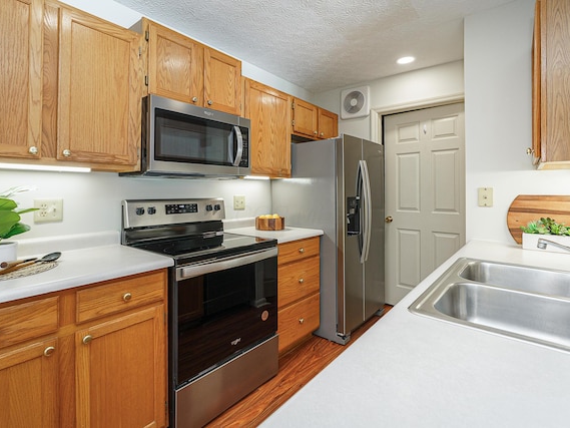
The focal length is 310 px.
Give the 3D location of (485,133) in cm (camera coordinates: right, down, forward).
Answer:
(127, -51, 198)

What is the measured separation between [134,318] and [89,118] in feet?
3.17

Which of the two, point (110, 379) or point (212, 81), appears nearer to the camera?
point (110, 379)

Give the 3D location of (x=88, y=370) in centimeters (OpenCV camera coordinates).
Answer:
(-78, 62, 122)

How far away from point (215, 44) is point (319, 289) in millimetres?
2125

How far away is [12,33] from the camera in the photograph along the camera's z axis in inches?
49.2

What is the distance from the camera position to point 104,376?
49.9 inches

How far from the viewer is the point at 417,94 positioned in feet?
9.61

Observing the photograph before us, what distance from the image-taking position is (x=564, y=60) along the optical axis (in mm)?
1339

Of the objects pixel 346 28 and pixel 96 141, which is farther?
pixel 346 28

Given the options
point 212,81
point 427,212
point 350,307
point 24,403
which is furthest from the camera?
point 427,212

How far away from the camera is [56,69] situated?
1.38m

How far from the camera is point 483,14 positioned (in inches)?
78.4

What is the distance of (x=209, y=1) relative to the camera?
186cm

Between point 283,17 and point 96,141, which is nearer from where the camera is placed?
point 96,141

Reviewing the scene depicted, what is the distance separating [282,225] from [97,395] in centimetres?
162

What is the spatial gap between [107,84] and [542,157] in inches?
81.9

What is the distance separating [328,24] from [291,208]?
1.42 m

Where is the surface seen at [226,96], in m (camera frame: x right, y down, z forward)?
(-0.40, -0.80, 2.10)

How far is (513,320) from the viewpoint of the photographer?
1.02 metres

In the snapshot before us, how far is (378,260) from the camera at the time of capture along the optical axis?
2940 millimetres

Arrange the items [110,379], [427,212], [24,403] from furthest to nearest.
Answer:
[427,212]
[110,379]
[24,403]

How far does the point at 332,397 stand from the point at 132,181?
6.12ft
